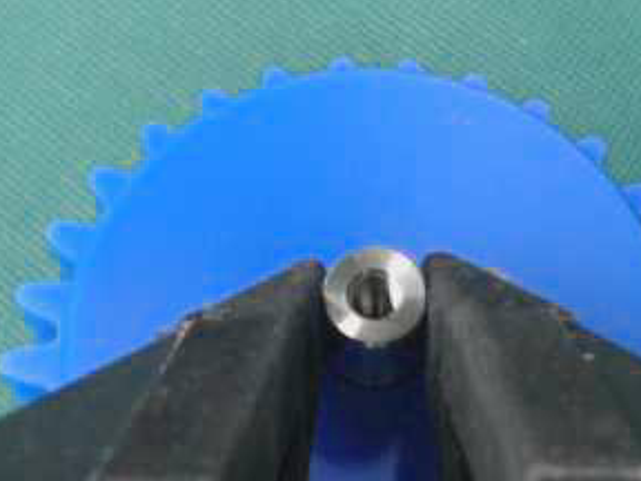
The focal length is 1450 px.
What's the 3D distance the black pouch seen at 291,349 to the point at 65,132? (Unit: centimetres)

Not visible.

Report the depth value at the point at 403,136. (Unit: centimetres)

About 17.6 cm.

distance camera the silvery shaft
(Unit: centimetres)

About 16.5 cm.

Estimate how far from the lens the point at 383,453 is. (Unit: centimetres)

About 17.1 cm.

